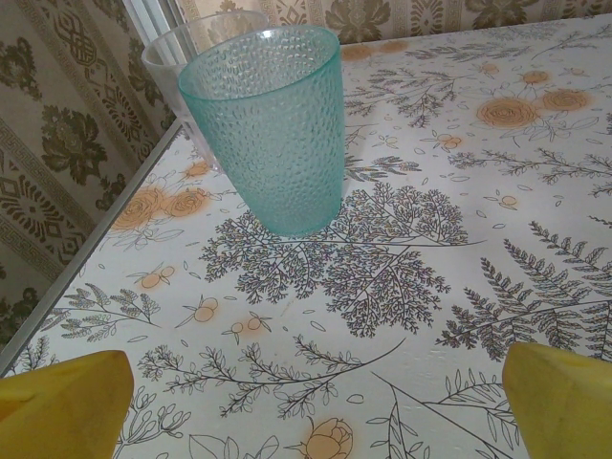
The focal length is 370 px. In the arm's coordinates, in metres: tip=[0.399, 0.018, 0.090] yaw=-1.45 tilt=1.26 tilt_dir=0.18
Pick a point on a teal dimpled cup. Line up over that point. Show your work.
Teal dimpled cup: pixel (268, 124)
Going straight down, the gripper lands at: (348, 451)
Error right in the image ≈ -0.016 m
Error up in the image ≈ 0.100 m
Image right, in the arm's axes = (cos(yaw), sin(yaw)) = (cos(-1.45), sin(-1.45)) = (0.121, -0.993)
Image up, in the arm's axes = (-sin(yaw), cos(yaw)) = (0.993, 0.121)
Move = error right · image right + error up · image up = -0.016 · (0.121, -0.993) + 0.100 · (0.993, 0.121) = (0.097, 0.028) m
Target = tip + move = (0.399, 0.018) + (0.097, 0.028) = (0.496, 0.046) m
Length of the move = √(0.097² + 0.028²) = 0.101 m
Lined up before the move (within 0.02 m)? 0.101 ≥ 0.02, so no
